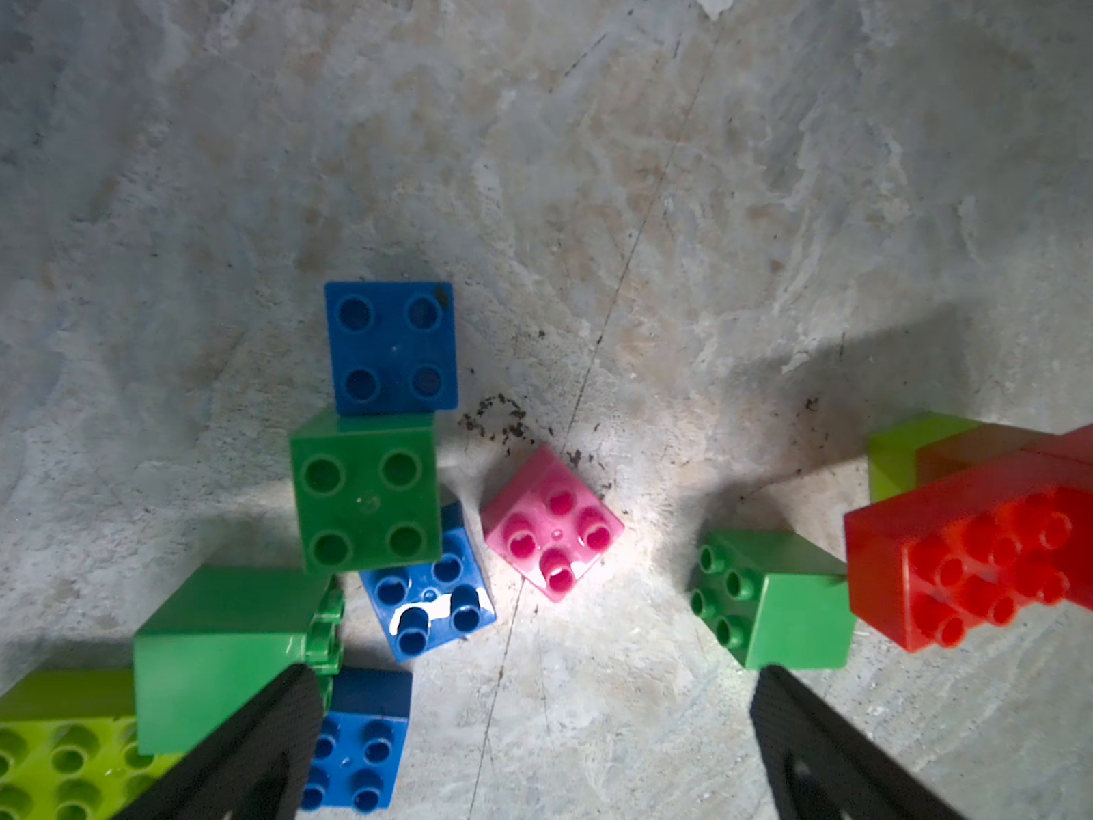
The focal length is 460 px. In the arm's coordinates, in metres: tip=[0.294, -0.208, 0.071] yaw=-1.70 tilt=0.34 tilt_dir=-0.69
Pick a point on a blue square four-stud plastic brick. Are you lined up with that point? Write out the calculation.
Blue square four-stud plastic brick: pixel (391, 320)
Where the gripper would land: (508, 569)
Gap right in the image ≈ -0.029 m
Gap up in the image ≈ 0.069 m
Image right, in the arm's axes = (cos(yaw), sin(yaw)) = (cos(-1.70), sin(-1.70)) = (-0.129, -0.992)
Image up, in the arm's axes = (-sin(yaw), cos(yaw)) = (0.992, -0.129)
Move = gap right · image right + gap up · image up = -0.029 · (-0.129, -0.992) + 0.069 · (0.992, -0.129) = (0.072, 0.020) m
Goal = tip + move = (0.294, -0.208) + (0.072, 0.020) = (0.366, -0.188) m
Distance to move = √(0.072² + 0.020²) = 0.075 m
Lined up (within 0.02 m)? 0.075 ≥ 0.02, so no
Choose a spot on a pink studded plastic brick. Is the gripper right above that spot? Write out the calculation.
Pink studded plastic brick: pixel (550, 527)
Where the gripper would land: (508, 569)
Gap right in the image ≈ 0.014 m
Gap up in the image ≈ 0.011 m
Image right, in the arm's axes = (cos(yaw), sin(yaw)) = (cos(-1.70), sin(-1.70)) = (-0.129, -0.992)
Image up, in the arm's axes = (-sin(yaw), cos(yaw)) = (0.992, -0.129)
Move = gap right · image right + gap up · image up = 0.014 · (-0.129, -0.992) + 0.011 · (0.992, -0.129) = (0.009, -0.015) m
Goal = tip + move = (0.294, -0.208) + (0.009, -0.015) = (0.303, -0.223) m
Distance to move = √(0.009² + (-0.015)²) = 0.017 m
Lined up (within 0.02 m)? 0.017 < 0.02, so yes
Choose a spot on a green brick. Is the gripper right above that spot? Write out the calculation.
Green brick: pixel (769, 599)
Where the gripper would land: (508, 569)
Gap right in the image ≈ 0.082 m
Gap up in the image ≈ -0.013 m
Image right, in the arm's axes = (cos(yaw), sin(yaw)) = (cos(-1.70), sin(-1.70)) = (-0.129, -0.992)
Image up, in the arm's axes = (-sin(yaw), cos(yaw)) = (0.992, -0.129)
Move = gap right · image right + gap up · image up = 0.082 · (-0.129, -0.992) + (-0.013) · (0.992, -0.129) = (-0.023, -0.080) m
Goal = tip + move = (0.294, -0.208) + (-0.023, -0.080) = (0.271, -0.288) m
Distance to move = √((-0.023)² + (-0.080)²) = 0.083 m
Lined up (within 0.02 m)? 0.083 ≥ 0.02, so no
